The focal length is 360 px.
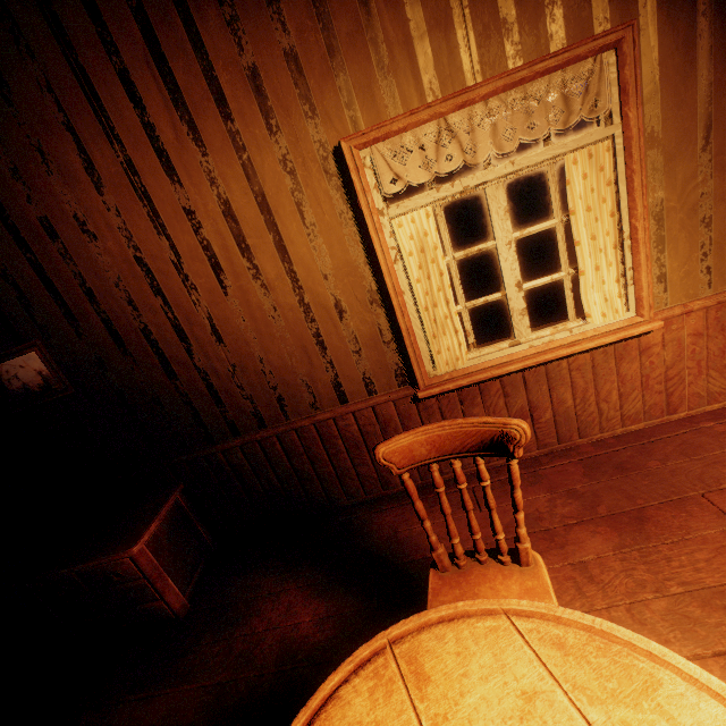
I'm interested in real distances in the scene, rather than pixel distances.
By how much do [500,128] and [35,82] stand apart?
2563mm

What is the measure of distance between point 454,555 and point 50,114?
3160 mm

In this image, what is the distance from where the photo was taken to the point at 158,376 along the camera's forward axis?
2.64m

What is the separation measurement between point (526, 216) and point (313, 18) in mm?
22384

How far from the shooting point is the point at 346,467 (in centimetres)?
286

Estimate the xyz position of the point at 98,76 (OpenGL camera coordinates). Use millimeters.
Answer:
(-1444, 1561, -1979)

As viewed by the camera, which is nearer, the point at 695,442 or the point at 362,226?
the point at 362,226

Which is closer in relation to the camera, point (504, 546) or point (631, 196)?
point (504, 546)

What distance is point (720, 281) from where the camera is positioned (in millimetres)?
2320

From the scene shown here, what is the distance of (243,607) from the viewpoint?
2.44 meters

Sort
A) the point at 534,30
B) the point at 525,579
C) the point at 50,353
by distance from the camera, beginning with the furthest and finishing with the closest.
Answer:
the point at 50,353, the point at 534,30, the point at 525,579

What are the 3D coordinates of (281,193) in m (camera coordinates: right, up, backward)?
(-0.49, 1.02, -2.18)

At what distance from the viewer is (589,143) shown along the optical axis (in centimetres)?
204

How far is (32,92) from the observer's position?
2010 millimetres

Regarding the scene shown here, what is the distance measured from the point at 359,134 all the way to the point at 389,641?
2297 mm

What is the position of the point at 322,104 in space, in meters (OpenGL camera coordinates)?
(-0.22, 1.43, -2.01)

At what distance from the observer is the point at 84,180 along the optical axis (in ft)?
7.12

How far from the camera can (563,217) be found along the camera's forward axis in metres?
2.22

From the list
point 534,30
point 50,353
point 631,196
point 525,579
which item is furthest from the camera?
point 50,353

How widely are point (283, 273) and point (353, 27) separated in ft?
4.39

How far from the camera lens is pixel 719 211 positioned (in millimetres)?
2170

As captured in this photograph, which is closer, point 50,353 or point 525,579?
point 525,579

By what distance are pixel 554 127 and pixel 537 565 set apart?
219cm
